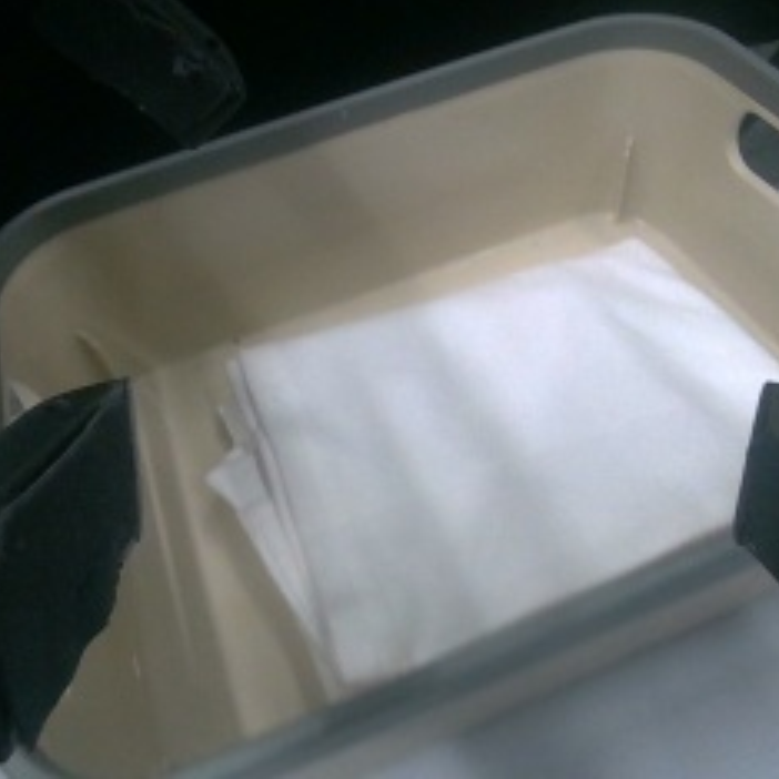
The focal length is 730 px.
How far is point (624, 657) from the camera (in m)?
0.211
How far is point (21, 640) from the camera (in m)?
0.064
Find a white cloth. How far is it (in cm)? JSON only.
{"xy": [491, 437], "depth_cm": 22.6}
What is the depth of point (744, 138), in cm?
27.7
